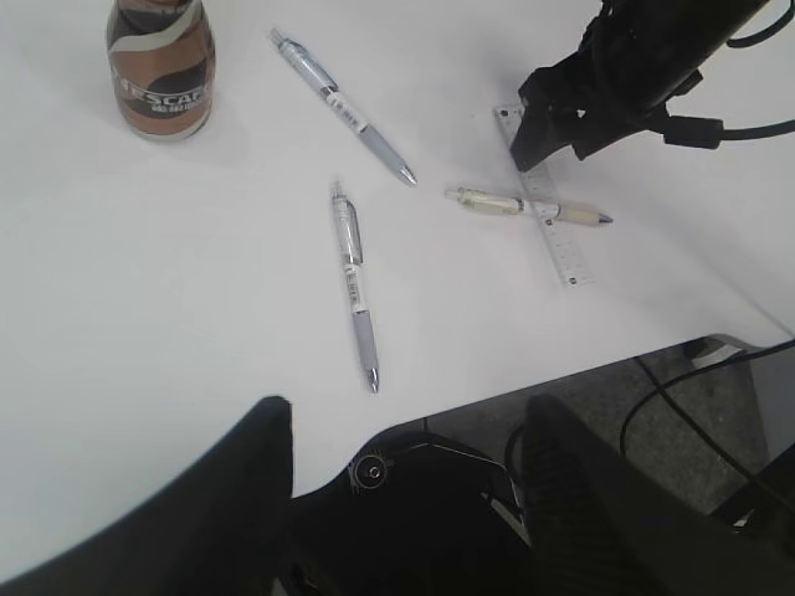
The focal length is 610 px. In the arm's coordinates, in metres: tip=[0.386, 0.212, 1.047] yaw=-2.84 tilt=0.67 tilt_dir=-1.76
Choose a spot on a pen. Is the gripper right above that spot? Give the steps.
Pen: pixel (318, 80)
Going straight down, the gripper lands at: (246, 417)
Gap right in the image ≈ 0.037 m
Gap up in the image ≈ 0.238 m
Image right, in the arm's axes = (cos(yaw), sin(yaw)) = (cos(-2.84), sin(-2.84)) = (-0.955, -0.297)
Image up, in the arm's axes = (-sin(yaw), cos(yaw)) = (0.297, -0.955)
Move = gap right × image right + gap up × image up = 0.037 × (-0.955, -0.297) + 0.238 × (0.297, -0.955) = (0.035, -0.238) m
Target = tip + move = (0.386, 0.212) + (0.035, -0.238) = (0.421, -0.026) m
Length of the move = √(0.035² + (-0.238)²) = 0.241 m
Lined up (within 0.02 m)? 0.241 ≥ 0.02, so no
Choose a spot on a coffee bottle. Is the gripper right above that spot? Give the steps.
Coffee bottle: pixel (162, 49)
Going straight down, the gripper lands at: (246, 417)
Gap right in the image ≈ -0.063 m
Gap up in the image ≈ 0.183 m
Image right, in the arm's axes = (cos(yaw), sin(yaw)) = (cos(-2.84), sin(-2.84)) = (-0.955, -0.297)
Image up, in the arm's axes = (-sin(yaw), cos(yaw)) = (0.297, -0.955)
Move = gap right × image right + gap up × image up = -0.063 × (-0.955, -0.297) + 0.183 × (0.297, -0.955) = (0.115, -0.156) m
Target = tip + move = (0.386, 0.212) + (0.115, -0.156) = (0.501, 0.056) m
Length of the move = √(0.115² + (-0.156)²) = 0.194 m
Lined up (within 0.02 m)? 0.194 ≥ 0.02, so no
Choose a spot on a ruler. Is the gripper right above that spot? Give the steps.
Ruler: pixel (537, 180)
Going straight down, the gripper lands at: (246, 417)
Gap right in the image ≈ 0.220 m
Gap up in the image ≈ 0.187 m
Image right, in the arm's axes = (cos(yaw), sin(yaw)) = (cos(-2.84), sin(-2.84)) = (-0.955, -0.297)
Image up, in the arm's axes = (-sin(yaw), cos(yaw)) = (0.297, -0.955)
Move = gap right × image right + gap up × image up = 0.220 × (-0.955, -0.297) + 0.187 × (0.297, -0.955) = (-0.155, -0.244) m
Target = tip + move = (0.386, 0.212) + (-0.155, -0.244) = (0.231, -0.032) m
Length of the move = √((-0.155)² + (-0.244)²) = 0.289 m
Lined up (within 0.02 m)? 0.289 ≥ 0.02, so no
